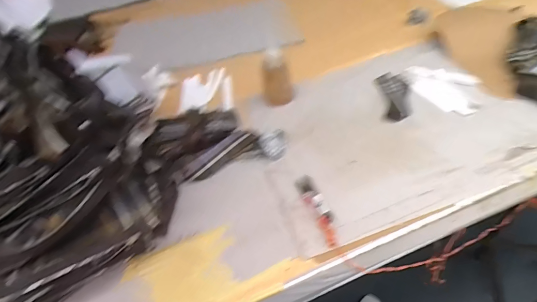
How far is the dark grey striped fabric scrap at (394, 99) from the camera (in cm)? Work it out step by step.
Edges: (387, 72), (401, 120)
True size ≈ 10.8 cm
Apparent size = √((401 − 387)² + (120 − 72)²) = 50 px
Focal length ≈ 310 px
Distance = focal length × true size / apparent size = 310 × 10.8 / 50 = 67.0 cm
